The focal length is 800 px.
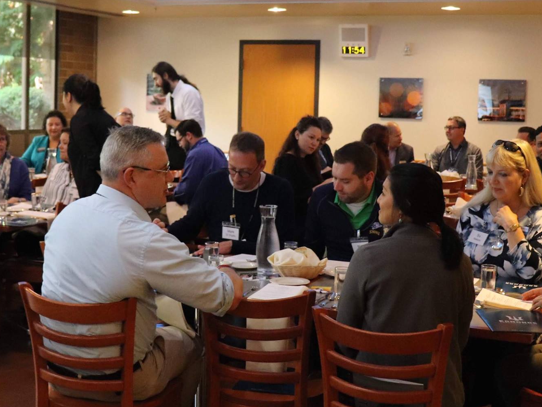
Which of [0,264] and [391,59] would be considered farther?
[391,59]

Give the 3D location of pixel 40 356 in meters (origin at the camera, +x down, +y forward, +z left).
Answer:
(0.55, 2.80, 0.82)

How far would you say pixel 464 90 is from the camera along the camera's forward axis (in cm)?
1022

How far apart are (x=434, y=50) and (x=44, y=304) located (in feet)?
27.7

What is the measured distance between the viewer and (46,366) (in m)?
2.84

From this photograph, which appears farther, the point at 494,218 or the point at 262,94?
the point at 262,94

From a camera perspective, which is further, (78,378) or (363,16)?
(363,16)

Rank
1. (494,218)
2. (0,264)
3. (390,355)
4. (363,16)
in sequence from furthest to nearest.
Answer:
(363,16) > (0,264) > (494,218) > (390,355)

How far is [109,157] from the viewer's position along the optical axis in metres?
2.87

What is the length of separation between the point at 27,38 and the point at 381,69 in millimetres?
4888

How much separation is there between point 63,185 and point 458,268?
13.8ft

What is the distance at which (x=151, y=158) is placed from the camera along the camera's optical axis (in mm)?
2877

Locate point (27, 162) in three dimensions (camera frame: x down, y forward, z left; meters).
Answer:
(-0.43, 8.21, 2.53)

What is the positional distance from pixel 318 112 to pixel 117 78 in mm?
3209

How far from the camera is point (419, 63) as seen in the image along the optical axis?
10324mm

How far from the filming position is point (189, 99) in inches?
325

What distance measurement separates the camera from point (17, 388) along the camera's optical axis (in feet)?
14.0

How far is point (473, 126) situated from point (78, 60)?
5757mm

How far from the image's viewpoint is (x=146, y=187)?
113 inches

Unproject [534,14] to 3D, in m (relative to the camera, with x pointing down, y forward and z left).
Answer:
(-2.28, 9.80, -3.19)

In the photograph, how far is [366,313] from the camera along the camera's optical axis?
2.62 meters

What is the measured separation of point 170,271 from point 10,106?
8900mm

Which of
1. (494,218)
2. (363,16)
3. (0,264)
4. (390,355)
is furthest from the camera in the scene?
(363,16)
